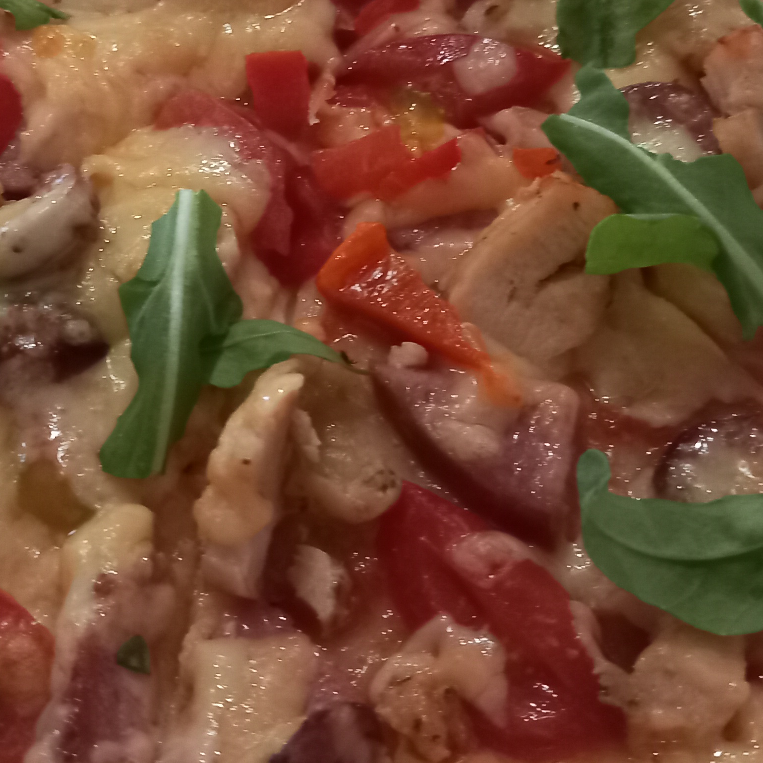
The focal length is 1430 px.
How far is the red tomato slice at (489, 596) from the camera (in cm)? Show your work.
Endpoints: (403, 484), (585, 750)
Physical size: about 3.6 cm
Size in pixels = sqrt((585 - 403)^2 + (750 - 484)^2) = 322 px
Depth = focal length * physical size / size in pixels = 1430 * 3.6 / 322 = 16.0 cm
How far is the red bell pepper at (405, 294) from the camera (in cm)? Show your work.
Endpoints: (355, 228), (478, 369)
Physical size: about 2.4 cm
Size in pixels = sqrt((478 - 355)^2 + (369 - 228)^2) = 187 px
Depth = focal length * physical size / size in pixels = 1430 * 2.4 / 187 = 18.4 cm
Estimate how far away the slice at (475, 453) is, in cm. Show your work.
Endpoints: (374, 379), (575, 430)
Physical size: about 2.4 cm
Size in pixels = sqrt((575 - 374)^2 + (430 - 379)^2) = 207 px
Depth = focal length * physical size / size in pixels = 1430 * 2.4 / 207 = 16.6 cm
